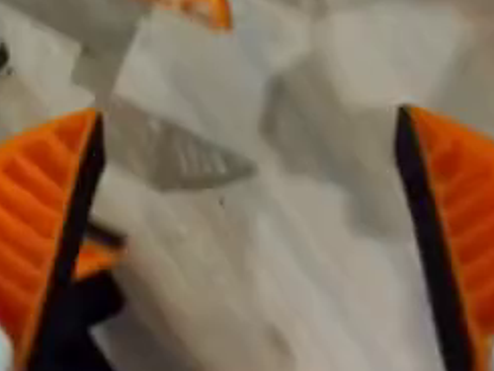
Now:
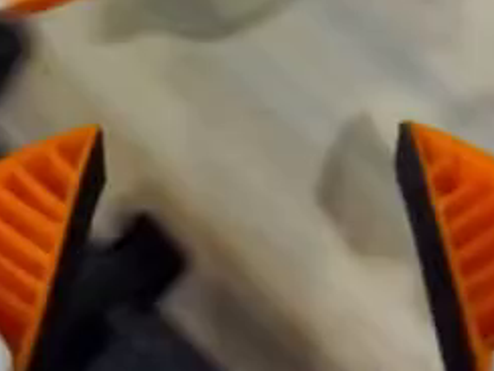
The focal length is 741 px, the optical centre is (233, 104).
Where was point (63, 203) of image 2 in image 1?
on the gripper
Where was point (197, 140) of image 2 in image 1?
[149, 213]
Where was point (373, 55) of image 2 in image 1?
[333, 192]
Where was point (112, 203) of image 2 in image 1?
hidden
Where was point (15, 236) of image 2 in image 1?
on the gripper
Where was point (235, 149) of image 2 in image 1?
[184, 232]
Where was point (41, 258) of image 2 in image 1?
on the gripper
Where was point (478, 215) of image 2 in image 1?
on the gripper
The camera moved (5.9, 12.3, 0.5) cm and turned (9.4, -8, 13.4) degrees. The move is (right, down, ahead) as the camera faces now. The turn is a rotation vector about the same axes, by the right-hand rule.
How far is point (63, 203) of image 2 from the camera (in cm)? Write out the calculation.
In image 1: it moves with the camera, so can't triangulate
Depth by eye ≈ 17.6 cm
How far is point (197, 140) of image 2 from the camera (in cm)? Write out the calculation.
In image 1: (149, 213)
Lens distortion: small
Without the rotation = (149, 213) rotated by (-9.4, 8, -13.4) degrees = (294, 345)
Parallax in y = 345 - 140 = 205 px
Pixels from centre = 345 - 104 = 241 px
Depth = (focal length × move down - pixels from centre × move ahead) / parallax = (741 × 12.3 - 241 × 0.5) / 205 = (9114.3 - 120.5) / 205 = 8993.8 / 205 = 43.9 cm
